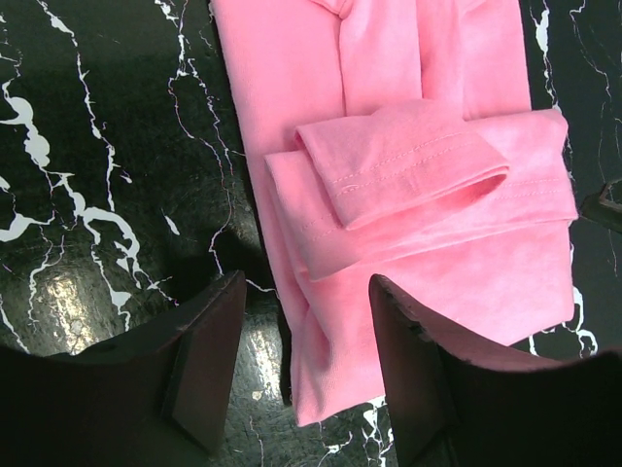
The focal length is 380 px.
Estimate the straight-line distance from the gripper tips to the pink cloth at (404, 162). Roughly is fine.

Approximately 6 centimeters.

